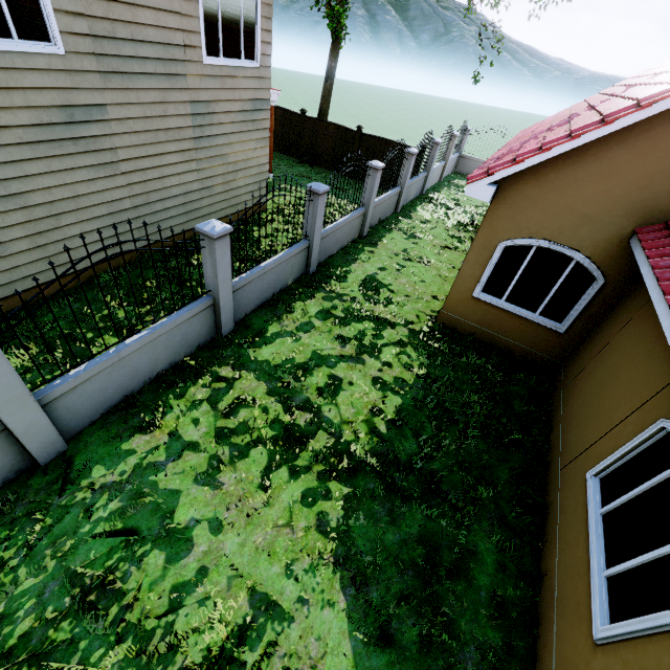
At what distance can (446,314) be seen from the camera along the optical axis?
8320 millimetres

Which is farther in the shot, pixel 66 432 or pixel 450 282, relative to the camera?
pixel 450 282

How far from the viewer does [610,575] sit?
348cm

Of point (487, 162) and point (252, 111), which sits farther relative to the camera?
point (252, 111)

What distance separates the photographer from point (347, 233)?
10.6 metres

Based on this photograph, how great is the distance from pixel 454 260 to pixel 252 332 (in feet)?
25.2

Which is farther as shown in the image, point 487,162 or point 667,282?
point 487,162

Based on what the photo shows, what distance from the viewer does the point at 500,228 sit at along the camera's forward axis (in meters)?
6.73

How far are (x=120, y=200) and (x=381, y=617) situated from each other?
29.5 ft

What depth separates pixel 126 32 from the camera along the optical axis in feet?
20.3

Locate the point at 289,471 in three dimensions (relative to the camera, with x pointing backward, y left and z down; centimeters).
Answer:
(-508, 69, 207)

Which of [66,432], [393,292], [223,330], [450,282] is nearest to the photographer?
[66,432]

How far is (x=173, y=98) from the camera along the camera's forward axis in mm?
7465

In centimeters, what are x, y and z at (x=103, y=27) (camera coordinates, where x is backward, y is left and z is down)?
(-588, 407, -539)

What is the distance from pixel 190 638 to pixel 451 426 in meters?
4.80

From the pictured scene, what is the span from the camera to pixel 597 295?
6.50 meters

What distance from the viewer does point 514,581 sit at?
14.6 ft

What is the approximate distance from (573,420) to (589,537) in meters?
2.35

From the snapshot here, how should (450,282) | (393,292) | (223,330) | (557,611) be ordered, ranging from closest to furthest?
(557,611)
(223,330)
(393,292)
(450,282)

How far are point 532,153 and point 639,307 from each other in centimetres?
311

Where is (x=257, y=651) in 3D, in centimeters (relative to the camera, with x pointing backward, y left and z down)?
(-359, 84, 340)

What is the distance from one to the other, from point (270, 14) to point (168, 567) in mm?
12021

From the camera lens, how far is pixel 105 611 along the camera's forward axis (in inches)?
143
